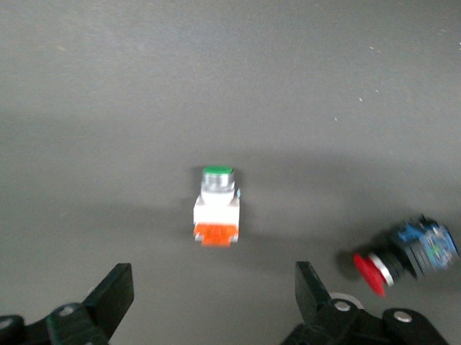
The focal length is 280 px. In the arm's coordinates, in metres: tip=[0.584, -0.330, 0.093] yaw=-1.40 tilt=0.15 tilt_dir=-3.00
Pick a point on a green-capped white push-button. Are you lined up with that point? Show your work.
Green-capped white push-button: at (217, 207)
Where the gripper would land: (220, 232)
Offset right in the image ≈ -0.002 m
Offset up in the image ≈ 0.022 m
Image right, in the arm's axes = (cos(yaw), sin(yaw)) = (cos(-1.40), sin(-1.40)) = (0.170, -0.985)
Image up, in the arm's axes = (-sin(yaw), cos(yaw)) = (0.985, 0.170)
Move = offset right × image right + offset up × image up = -0.002 × (0.170, -0.985) + 0.022 × (0.985, 0.170) = (0.021, 0.006) m
Goal = tip + move = (0.584, -0.330) + (0.021, 0.006) = (0.605, -0.324) m
Length of the move = √(0.021² + 0.006²) = 0.022 m
Lined up (within 0.02 m)? 0.022 ≥ 0.02, so no
